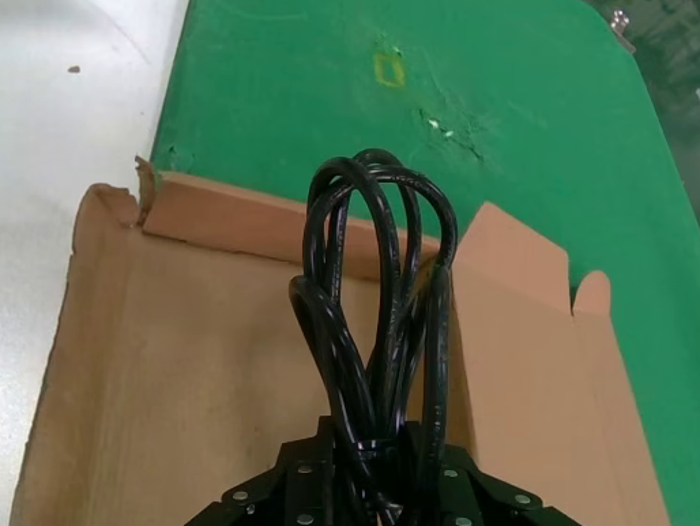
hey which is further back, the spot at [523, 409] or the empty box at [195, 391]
the spot at [523, 409]
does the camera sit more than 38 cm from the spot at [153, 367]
no
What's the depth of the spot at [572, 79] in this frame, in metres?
0.635 m
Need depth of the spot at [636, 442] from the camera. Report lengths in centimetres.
42.4 cm
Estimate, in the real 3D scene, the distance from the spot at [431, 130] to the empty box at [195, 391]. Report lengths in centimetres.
30.1 cm
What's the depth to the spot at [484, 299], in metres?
0.347 m
